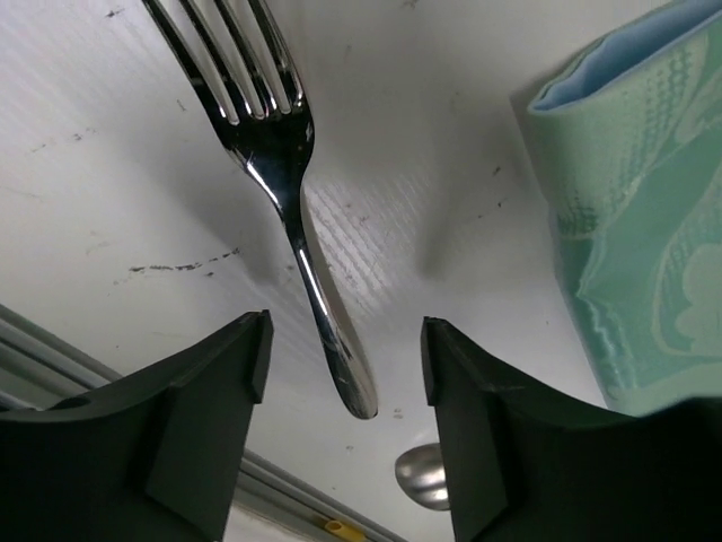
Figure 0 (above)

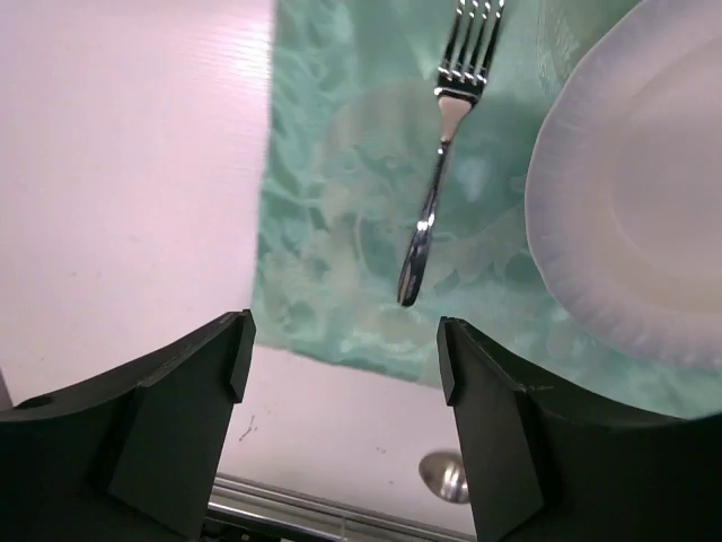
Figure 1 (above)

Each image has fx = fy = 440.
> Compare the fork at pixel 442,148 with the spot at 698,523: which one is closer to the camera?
The spot at 698,523
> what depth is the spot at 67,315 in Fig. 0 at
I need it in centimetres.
~16.5 cm
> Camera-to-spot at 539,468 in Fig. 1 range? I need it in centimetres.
~7.3 cm
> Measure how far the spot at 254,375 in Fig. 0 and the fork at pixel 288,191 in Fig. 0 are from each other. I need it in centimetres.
~5.5 cm
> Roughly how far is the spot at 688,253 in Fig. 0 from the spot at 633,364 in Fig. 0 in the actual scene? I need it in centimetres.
~5.4 cm
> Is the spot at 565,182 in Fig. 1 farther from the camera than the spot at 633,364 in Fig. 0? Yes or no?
Yes
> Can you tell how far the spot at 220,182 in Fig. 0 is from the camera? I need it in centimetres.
~12.8 cm
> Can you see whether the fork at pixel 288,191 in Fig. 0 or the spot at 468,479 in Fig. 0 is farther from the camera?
The fork at pixel 288,191 in Fig. 0
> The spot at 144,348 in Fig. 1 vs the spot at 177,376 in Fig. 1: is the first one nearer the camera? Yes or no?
No
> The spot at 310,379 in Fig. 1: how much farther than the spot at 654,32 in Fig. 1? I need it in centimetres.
~17.1 cm
